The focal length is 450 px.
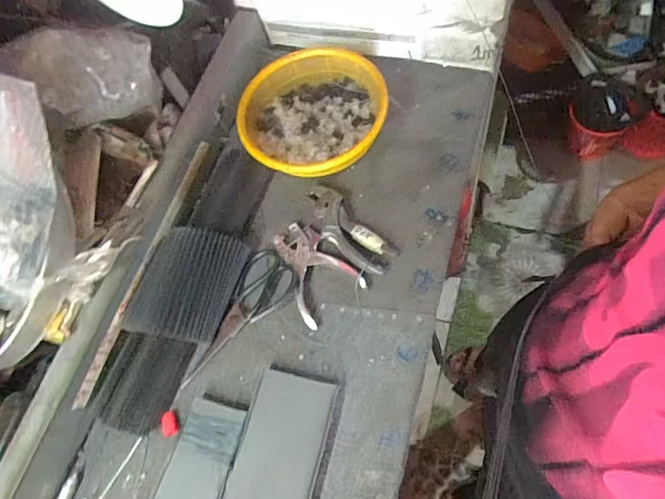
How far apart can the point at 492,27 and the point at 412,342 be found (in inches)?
18.99

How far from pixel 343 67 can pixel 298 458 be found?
1.939 ft

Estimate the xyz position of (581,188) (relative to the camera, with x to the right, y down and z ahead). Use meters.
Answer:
(0.868, -0.214, 1.533)

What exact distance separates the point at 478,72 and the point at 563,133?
972 mm

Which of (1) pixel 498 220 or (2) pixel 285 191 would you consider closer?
(2) pixel 285 191

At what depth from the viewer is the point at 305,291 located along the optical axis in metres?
0.653

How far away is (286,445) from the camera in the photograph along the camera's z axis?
1.878 feet

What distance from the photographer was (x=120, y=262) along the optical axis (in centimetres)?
63.2

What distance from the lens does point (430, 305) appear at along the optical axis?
0.619 metres

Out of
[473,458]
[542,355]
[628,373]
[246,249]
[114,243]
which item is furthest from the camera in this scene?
[473,458]

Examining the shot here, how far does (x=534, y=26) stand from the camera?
4.742 ft

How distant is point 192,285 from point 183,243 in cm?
6.3

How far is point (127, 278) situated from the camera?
0.644 metres

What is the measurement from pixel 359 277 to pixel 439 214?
0.151 m

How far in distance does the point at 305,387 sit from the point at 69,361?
0.306m

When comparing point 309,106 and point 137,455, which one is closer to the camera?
point 137,455

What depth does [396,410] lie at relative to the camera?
0.575 meters

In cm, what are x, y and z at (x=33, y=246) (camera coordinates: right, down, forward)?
(-34.7, -0.4, 54.2)

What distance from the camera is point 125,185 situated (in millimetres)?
712

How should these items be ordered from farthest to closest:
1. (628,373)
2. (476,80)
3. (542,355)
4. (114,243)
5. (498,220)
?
(498,220) > (476,80) > (114,243) > (542,355) > (628,373)

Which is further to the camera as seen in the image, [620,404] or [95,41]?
[95,41]

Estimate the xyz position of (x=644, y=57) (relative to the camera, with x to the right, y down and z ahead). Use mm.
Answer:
(1017, -626, 1415)

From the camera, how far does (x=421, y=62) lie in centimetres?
77.6
